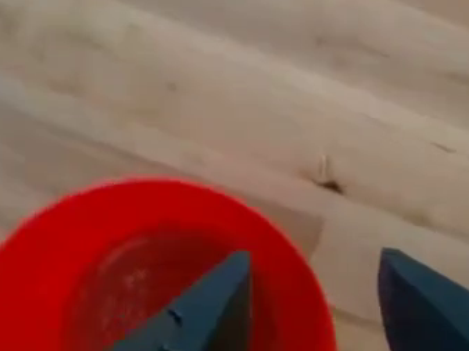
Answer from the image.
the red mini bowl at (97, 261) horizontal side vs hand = left
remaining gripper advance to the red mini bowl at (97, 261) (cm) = 5.5
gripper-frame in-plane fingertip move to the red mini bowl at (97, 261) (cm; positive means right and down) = -7.7, 2.8
